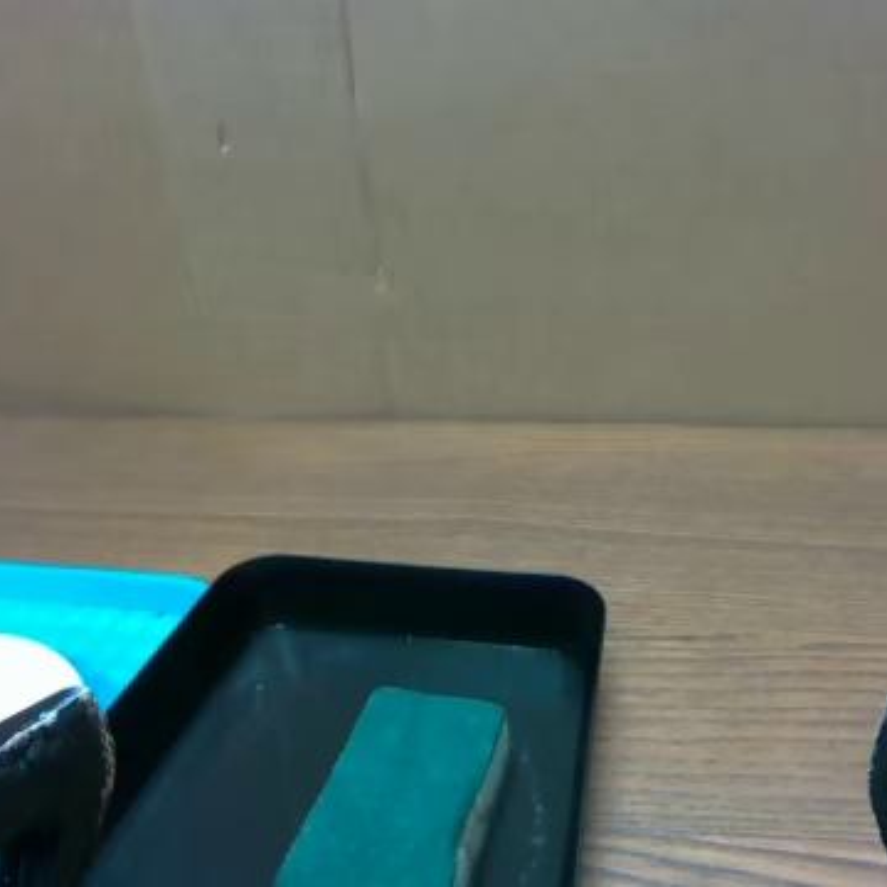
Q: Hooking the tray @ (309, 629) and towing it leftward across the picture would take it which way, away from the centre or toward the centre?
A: away from the centre
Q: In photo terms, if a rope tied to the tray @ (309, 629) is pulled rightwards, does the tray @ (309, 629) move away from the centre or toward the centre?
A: toward the centre
